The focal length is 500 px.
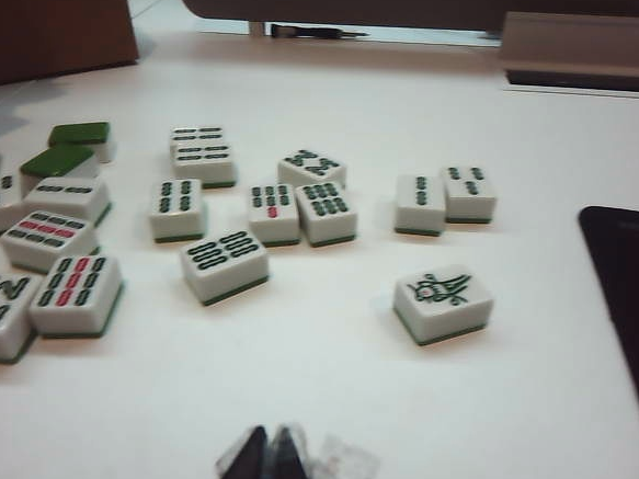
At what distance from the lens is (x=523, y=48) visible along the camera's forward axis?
62.7 centimetres

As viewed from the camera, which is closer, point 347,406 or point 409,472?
point 409,472

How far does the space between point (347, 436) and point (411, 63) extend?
0.518 meters

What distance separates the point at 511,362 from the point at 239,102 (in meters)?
0.381

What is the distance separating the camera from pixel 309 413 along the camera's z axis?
22.9 centimetres

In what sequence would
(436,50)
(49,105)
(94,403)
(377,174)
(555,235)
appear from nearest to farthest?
(94,403) < (555,235) < (377,174) < (49,105) < (436,50)

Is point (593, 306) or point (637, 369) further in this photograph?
point (593, 306)

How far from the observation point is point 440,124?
0.483m

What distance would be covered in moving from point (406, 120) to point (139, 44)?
1.306 ft

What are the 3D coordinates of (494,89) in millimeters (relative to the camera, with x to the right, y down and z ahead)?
(194, -166, 556)

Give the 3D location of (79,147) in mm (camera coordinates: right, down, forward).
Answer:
(-188, -72, 393)

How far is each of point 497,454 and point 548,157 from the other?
11.71 inches

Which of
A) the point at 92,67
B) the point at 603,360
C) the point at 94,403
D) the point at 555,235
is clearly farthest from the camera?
the point at 92,67

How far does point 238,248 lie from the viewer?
290 mm

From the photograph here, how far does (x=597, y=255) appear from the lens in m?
0.320

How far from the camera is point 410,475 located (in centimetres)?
20.7

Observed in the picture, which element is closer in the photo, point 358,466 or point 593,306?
point 358,466

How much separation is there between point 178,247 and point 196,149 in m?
0.096

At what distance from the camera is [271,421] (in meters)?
0.225

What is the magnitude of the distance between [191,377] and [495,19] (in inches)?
23.74

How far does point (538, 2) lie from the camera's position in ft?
2.042

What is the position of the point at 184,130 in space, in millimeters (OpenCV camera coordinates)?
(-112, -90, 414)

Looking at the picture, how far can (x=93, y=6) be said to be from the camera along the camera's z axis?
1.802 feet
